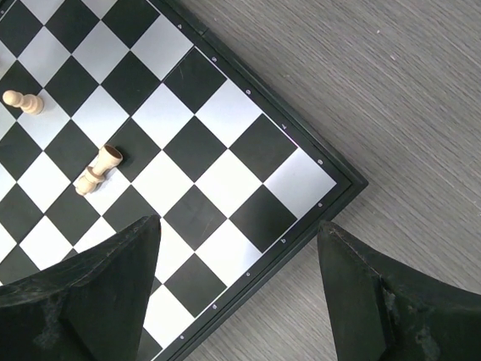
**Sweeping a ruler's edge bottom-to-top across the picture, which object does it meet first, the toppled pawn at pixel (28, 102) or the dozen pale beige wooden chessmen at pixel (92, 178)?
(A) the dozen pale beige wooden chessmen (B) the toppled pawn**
(A)

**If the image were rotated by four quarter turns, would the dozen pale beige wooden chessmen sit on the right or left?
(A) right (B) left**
(B)

